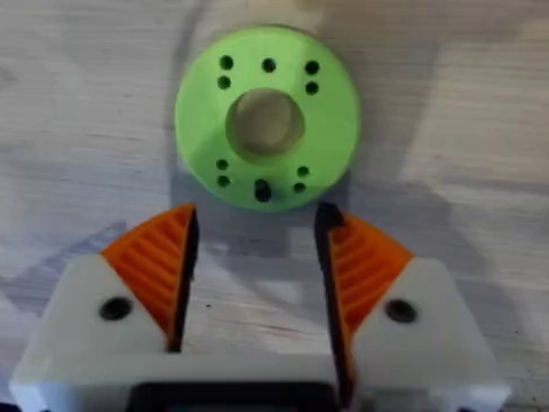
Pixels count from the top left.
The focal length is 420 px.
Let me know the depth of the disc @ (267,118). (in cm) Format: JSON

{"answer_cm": 21.2}

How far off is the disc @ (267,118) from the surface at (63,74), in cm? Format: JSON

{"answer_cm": 10.9}

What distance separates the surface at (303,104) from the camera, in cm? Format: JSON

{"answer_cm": 19.1}

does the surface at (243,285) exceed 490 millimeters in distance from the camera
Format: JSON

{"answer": false}

